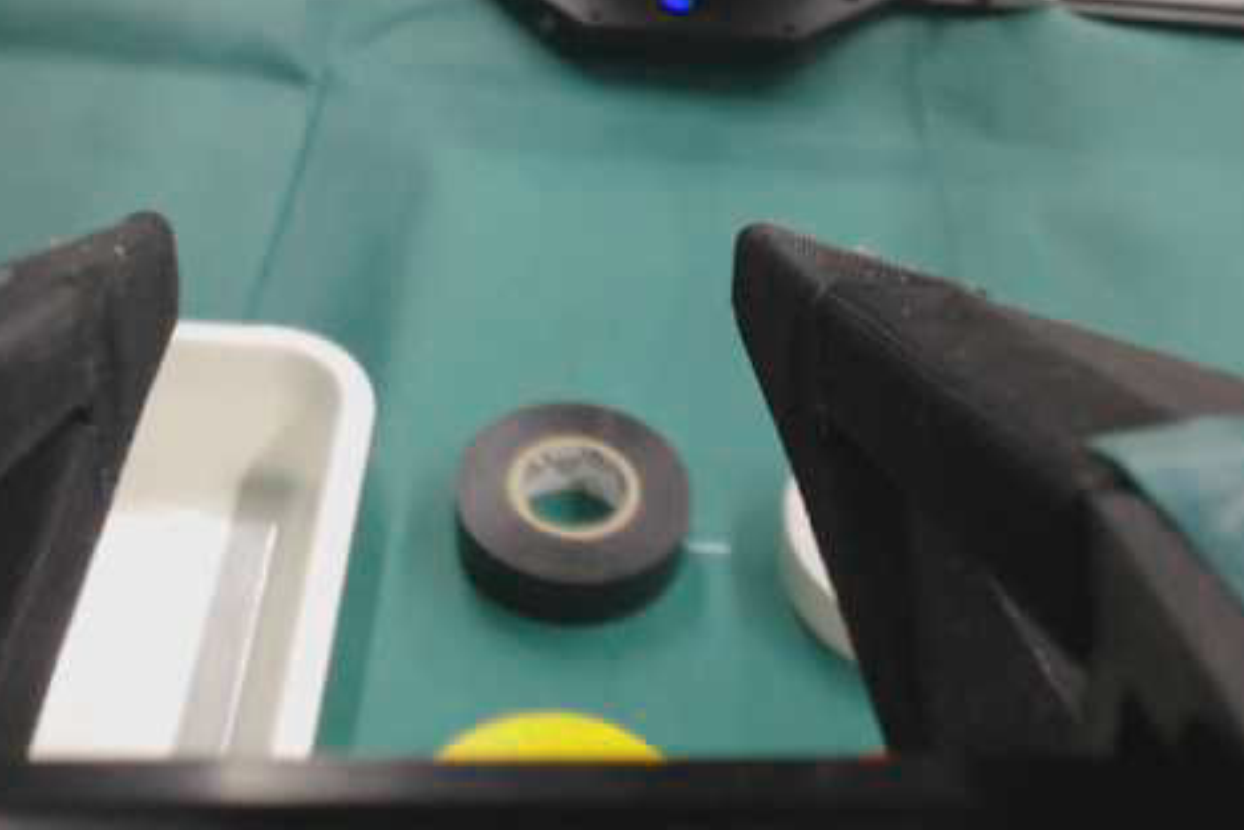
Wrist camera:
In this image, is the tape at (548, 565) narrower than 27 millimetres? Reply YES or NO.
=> NO
